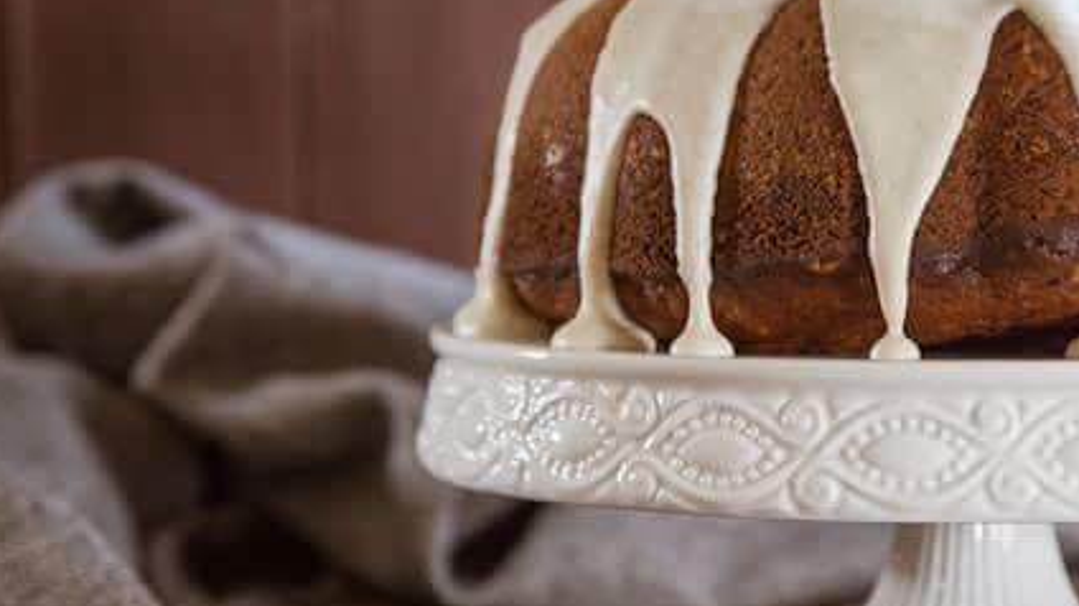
Question: From the camera, how far is the folded cloth at x=352, y=406, in m?
Answer: 0.984

